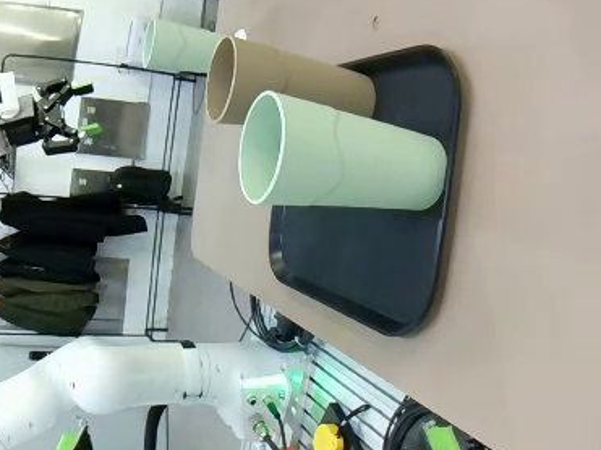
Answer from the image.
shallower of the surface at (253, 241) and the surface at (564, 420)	the surface at (564, 420)
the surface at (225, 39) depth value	55 cm
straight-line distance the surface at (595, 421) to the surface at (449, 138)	25 cm
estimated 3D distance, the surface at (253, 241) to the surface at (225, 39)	37 cm
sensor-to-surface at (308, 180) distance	43 cm
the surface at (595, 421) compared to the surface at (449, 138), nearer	the surface at (595, 421)
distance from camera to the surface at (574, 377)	35 cm
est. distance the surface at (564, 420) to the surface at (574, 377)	3 cm
